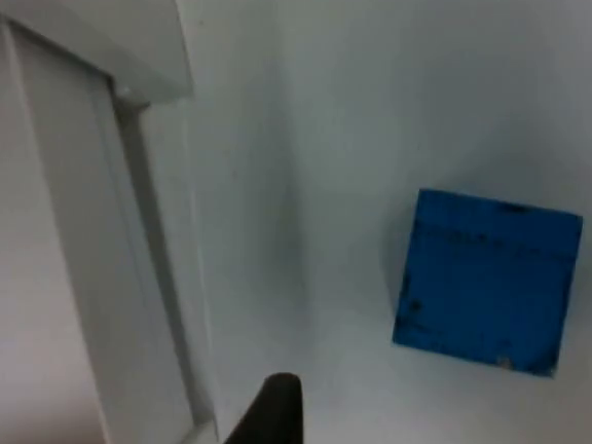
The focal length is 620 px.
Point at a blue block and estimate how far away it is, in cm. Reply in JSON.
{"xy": [486, 283], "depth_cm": 19.5}
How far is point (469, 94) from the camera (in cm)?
25.0
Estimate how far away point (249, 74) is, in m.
0.264
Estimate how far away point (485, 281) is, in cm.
19.5
